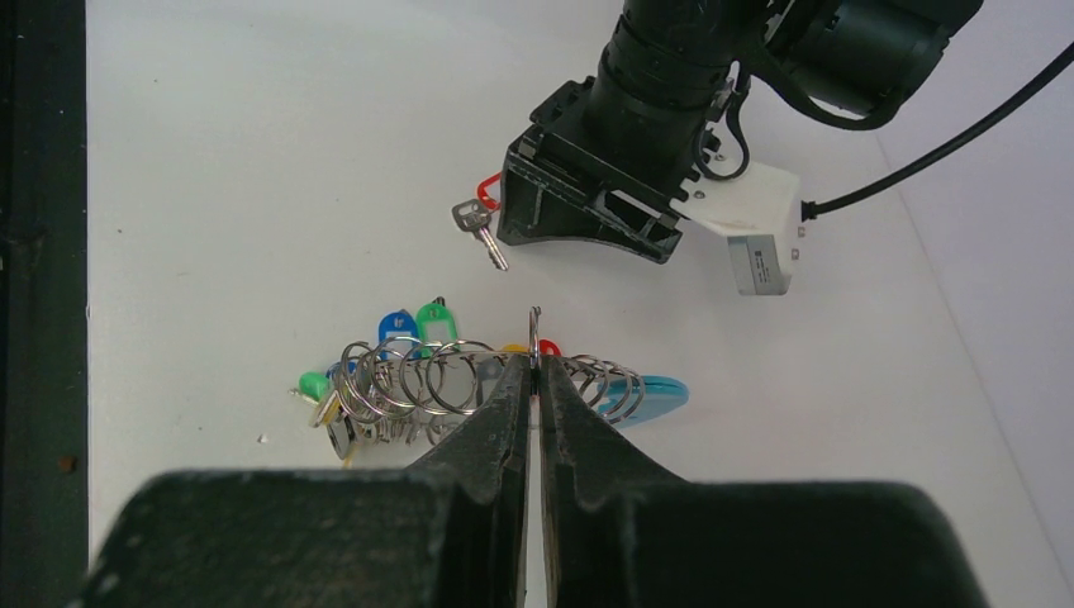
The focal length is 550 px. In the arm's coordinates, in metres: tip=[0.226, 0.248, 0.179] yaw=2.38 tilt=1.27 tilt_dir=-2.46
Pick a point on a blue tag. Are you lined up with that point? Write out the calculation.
Blue tag: at (397, 323)
Where the gripper would land if it went straight down: (418, 438)
Gap right in the image: about -0.018 m
Gap up in the image: about 0.063 m
Image right, in the arm's axes = (cos(yaw), sin(yaw)) = (cos(2.38), sin(2.38)) = (-0.724, 0.690)
Image up, in the arm's axes = (-sin(yaw), cos(yaw)) = (-0.690, -0.724)
Move = gap right * image right + gap up * image up = -0.018 * (-0.724, 0.690) + 0.063 * (-0.690, -0.724) = (-0.030, -0.058) m
New position = tip + move = (0.226, 0.248) + (-0.030, -0.058) = (0.196, 0.190) m
Length of the move = sqrt((-0.030)^2 + (-0.058)^2) = 0.065 m
Lined up (within 0.02 m)? 0.065 >= 0.02, so no
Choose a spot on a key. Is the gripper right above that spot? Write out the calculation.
Key: at (471, 215)
Where the gripper would land if it went straight down: (418, 438)
Gap right in the image: about 0.025 m
Gap up in the image: about 0.144 m
Image right, in the arm's axes = (cos(yaw), sin(yaw)) = (cos(2.38), sin(2.38)) = (-0.724, 0.690)
Image up, in the arm's axes = (-sin(yaw), cos(yaw)) = (-0.690, -0.724)
Move = gap right * image right + gap up * image up = 0.025 * (-0.724, 0.690) + 0.144 * (-0.690, -0.724) = (-0.117, -0.087) m
New position = tip + move = (0.226, 0.248) + (-0.117, -0.087) = (0.109, 0.161) m
Length of the move = sqrt((-0.117)^2 + (-0.087)^2) = 0.146 m
Lined up (within 0.02 m)? 0.146 >= 0.02, so no
